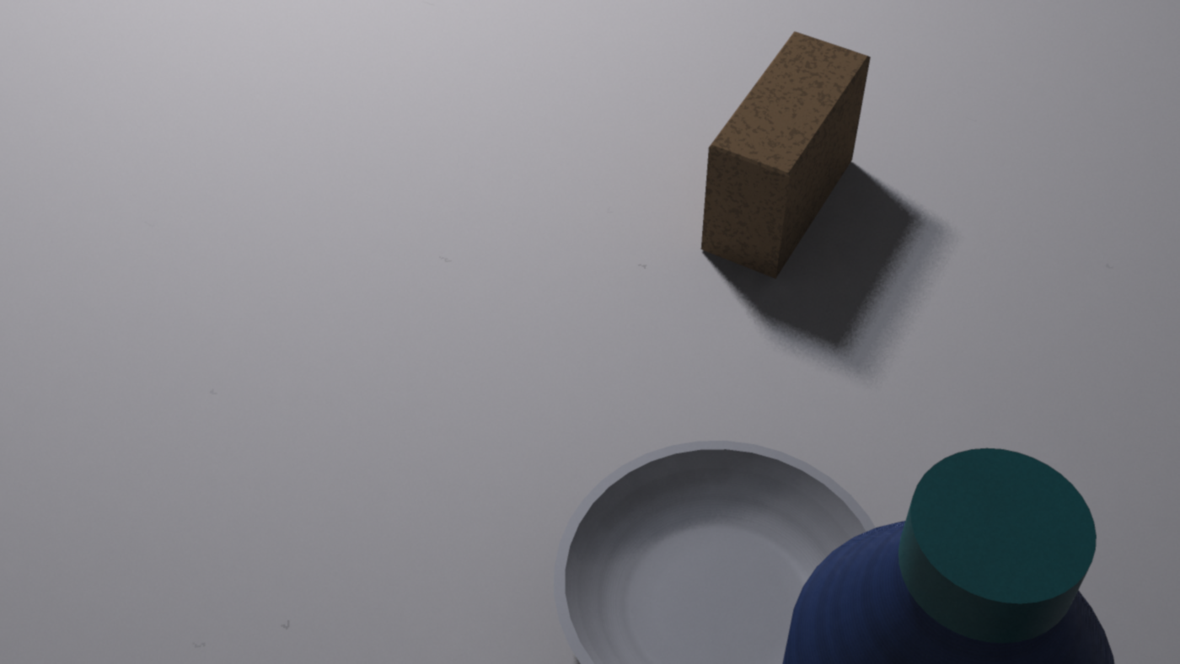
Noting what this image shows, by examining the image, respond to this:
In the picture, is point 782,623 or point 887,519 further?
point 887,519

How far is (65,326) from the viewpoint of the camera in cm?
47.2

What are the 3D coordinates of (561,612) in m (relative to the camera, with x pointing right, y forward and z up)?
(-0.007, 0.384, -0.073)

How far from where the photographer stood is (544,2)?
1.891 ft

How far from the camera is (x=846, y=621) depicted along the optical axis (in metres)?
0.27

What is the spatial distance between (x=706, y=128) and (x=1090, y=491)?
0.614 ft

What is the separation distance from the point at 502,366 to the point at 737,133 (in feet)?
0.34

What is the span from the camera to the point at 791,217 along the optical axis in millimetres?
468

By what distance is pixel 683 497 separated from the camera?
1.374 feet

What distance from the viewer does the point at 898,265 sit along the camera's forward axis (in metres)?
0.49

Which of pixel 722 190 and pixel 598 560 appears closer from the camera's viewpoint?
pixel 598 560

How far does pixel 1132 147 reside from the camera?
0.52m

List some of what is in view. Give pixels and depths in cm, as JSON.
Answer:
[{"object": "bowl", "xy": [697, 554], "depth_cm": 41.2}]

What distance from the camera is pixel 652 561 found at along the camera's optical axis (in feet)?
1.35

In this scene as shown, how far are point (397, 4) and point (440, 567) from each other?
0.25 m

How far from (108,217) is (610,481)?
209 mm

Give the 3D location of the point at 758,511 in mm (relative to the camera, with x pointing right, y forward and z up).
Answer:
(47, 418, -51)

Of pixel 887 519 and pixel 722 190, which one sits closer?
pixel 887 519
